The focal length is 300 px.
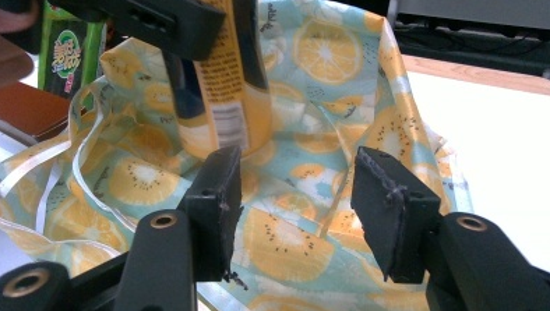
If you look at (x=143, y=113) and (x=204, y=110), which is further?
(x=143, y=113)

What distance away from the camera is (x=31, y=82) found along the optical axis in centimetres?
43.4

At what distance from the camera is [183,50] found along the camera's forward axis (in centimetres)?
12.4

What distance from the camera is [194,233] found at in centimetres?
7.2

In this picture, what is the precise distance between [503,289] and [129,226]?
0.171 meters

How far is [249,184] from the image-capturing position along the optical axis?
0.830 feet

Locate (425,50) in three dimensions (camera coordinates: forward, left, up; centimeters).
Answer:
(171.7, -84.1, 58.7)

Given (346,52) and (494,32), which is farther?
(494,32)

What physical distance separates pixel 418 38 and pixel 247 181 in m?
1.945

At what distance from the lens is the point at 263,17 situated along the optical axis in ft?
0.679

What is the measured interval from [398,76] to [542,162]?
20.1 cm

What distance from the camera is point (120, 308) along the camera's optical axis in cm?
4.5

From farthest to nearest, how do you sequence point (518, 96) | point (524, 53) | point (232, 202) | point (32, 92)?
1. point (524, 53)
2. point (518, 96)
3. point (32, 92)
4. point (232, 202)

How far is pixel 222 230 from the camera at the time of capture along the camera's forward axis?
74 mm

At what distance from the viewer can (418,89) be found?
0.355 metres

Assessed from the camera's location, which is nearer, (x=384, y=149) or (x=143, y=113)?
(x=384, y=149)

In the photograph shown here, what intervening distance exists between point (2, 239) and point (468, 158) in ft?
1.312

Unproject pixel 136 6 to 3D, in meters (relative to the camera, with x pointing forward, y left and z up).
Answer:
(0.110, 0.051, 0.055)

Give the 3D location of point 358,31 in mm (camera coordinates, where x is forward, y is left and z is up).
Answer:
(181, -49, 74)

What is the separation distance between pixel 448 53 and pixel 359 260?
188.6 centimetres

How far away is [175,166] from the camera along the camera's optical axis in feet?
0.848

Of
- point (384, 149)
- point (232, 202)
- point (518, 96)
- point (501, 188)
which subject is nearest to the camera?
point (232, 202)

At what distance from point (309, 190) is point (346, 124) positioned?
62mm
